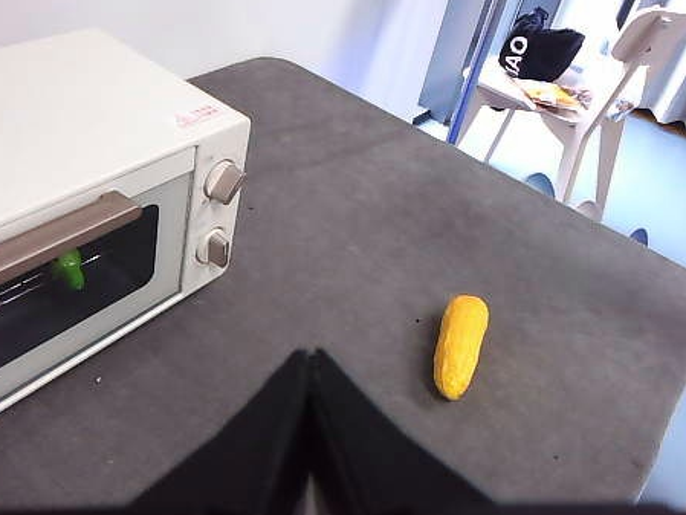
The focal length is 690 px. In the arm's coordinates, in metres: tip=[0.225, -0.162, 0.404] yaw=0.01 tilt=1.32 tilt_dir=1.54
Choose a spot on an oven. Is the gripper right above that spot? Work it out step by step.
Oven: at (8, 233)
Going straight down, the gripper lands: below the image
Offset right in the image ≈ -0.163 m
Offset up in the image ≈ 0.274 m
Image right, in the arm's axes = (cos(yaw), sin(yaw)) = (cos(0.01), sin(0.01)) = (1.000, 0.010)
Image up, in the arm's axes = (-sin(yaw), cos(yaw)) = (-0.010, 1.000)
Move = offset right × image right + offset up × image up = -0.163 × (1.000, 0.010) + 0.274 × (-0.010, 1.000) = (-0.166, 0.272) m
Target = tip + move = (0.225, -0.162) + (-0.166, 0.272) = (0.059, 0.110) m
Distance to move = √((-0.166)² + 0.272²) = 0.319 m
Lined up (within 0.02 m)? 0.319 ≥ 0.02, so no
